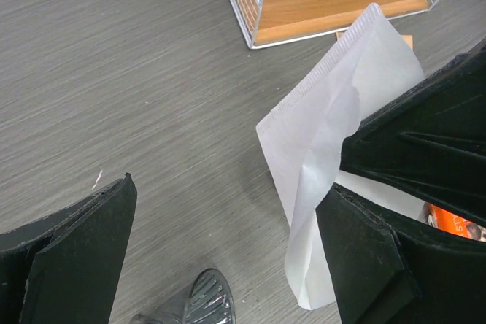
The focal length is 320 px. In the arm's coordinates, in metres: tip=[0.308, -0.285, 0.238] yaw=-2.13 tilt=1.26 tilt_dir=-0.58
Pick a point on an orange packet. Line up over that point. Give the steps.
Orange packet: pixel (445, 221)
Spot straight below the gripper: (214, 241)
Error right in the picture ~ 0.268 m
Error up in the picture ~ 0.021 m
Picture right, in the arm's axes = (cos(yaw), sin(yaw)) = (cos(-2.13), sin(-2.13)) = (-0.531, -0.848)
Picture up, in the arm's axes = (-sin(yaw), cos(yaw)) = (0.848, -0.531)
Move = error right * picture right + error up * picture up = 0.268 * (-0.531, -0.848) + 0.021 * (0.848, -0.531) = (-0.125, -0.238) m
Target = tip + move = (0.308, -0.285) + (-0.125, -0.238) = (0.183, -0.523) m
Length of the move = sqrt((-0.125)**2 + (-0.238)**2) = 0.269 m
Lined up before the move (within 0.02 m)? 0.269 >= 0.02, so no
